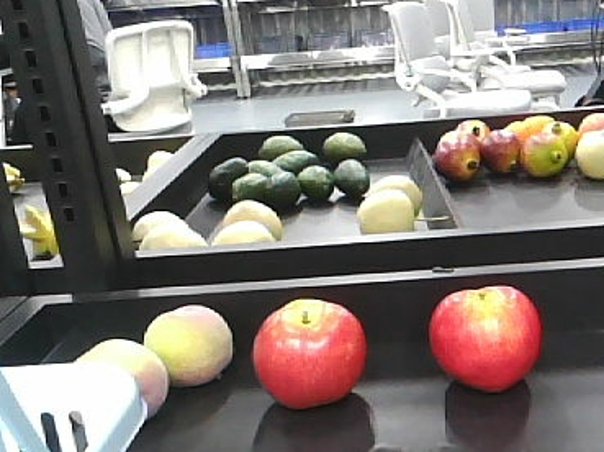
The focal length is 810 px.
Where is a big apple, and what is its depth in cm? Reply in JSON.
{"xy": [311, 346], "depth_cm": 67.2}
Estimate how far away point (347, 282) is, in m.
0.80
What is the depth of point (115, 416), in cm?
40.8
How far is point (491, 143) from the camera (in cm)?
136.7
